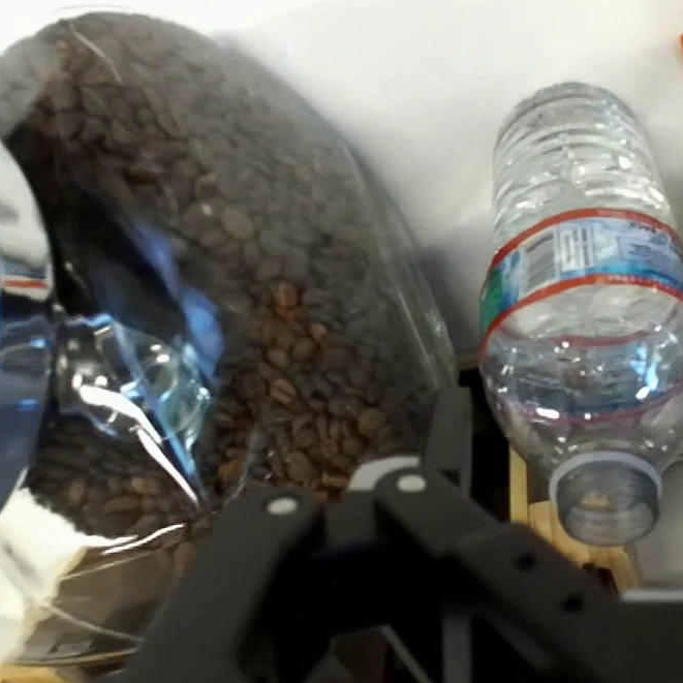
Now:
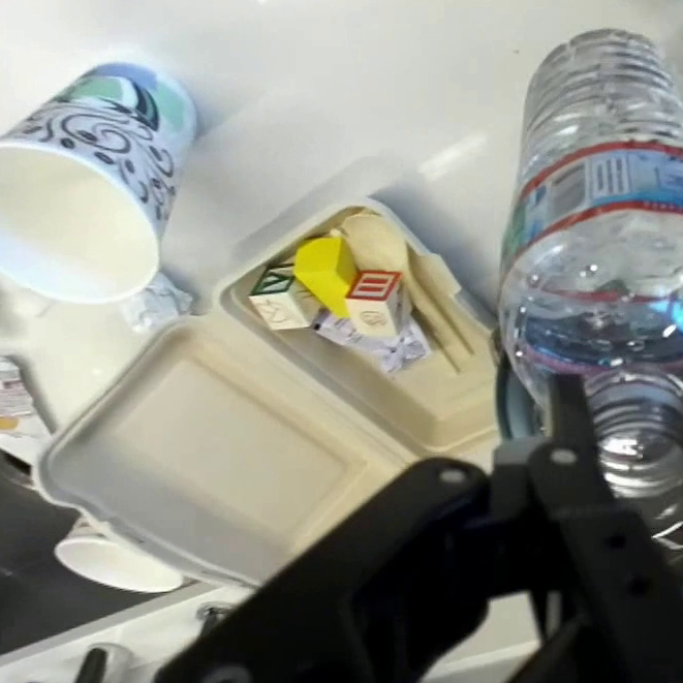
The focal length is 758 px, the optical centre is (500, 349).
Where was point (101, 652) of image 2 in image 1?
out of view
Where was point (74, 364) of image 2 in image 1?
out of view
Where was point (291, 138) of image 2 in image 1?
out of view
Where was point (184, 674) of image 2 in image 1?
on the gripper
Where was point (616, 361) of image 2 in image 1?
moved
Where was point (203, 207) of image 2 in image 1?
out of view
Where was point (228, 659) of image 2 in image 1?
on the gripper
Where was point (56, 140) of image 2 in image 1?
out of view
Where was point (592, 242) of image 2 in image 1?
moved
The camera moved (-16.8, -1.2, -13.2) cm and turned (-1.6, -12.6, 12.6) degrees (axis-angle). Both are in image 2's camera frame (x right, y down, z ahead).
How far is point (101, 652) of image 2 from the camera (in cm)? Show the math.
Match in image 1: out of view, so can't triangulate
Depth by eye ≈ 96.5 cm
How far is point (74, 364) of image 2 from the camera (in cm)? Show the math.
Match in image 1: out of view, so can't triangulate
Depth by eye ≈ 56.9 cm
